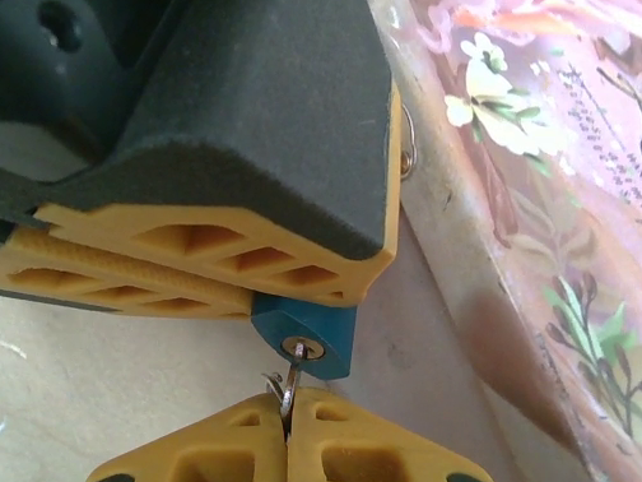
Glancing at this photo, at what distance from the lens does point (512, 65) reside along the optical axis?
0.401 feet

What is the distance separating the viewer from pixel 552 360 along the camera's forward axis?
0.088 meters

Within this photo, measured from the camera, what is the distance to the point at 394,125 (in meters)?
0.078

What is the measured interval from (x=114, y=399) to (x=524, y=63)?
0.449 ft

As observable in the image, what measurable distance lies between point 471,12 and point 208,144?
0.112 meters

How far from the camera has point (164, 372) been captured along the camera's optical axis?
5.57 inches

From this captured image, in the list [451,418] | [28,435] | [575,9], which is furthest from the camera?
[451,418]

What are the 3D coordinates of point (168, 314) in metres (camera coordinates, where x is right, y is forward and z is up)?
(-0.027, 0.088, -0.013)

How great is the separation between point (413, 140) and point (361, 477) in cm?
6.6

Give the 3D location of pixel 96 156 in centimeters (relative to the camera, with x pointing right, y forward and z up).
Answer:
(-1.7, 3.7, 0.6)

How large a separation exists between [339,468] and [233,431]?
0.65 inches

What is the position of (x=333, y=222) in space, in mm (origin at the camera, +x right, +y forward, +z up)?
(1, 53, 2)

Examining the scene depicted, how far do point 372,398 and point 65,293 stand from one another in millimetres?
115

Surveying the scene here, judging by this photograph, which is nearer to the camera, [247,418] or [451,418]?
[247,418]

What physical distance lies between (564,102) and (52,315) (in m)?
0.145

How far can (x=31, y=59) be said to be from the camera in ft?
0.102

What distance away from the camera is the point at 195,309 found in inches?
3.43

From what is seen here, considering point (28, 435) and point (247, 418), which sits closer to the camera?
point (247, 418)

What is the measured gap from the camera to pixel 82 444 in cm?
12.6

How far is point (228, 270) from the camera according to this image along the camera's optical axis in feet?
0.223

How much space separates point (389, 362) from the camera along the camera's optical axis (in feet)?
0.562

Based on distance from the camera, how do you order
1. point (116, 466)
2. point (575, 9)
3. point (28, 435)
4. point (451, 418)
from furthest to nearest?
1. point (451, 418)
2. point (575, 9)
3. point (28, 435)
4. point (116, 466)
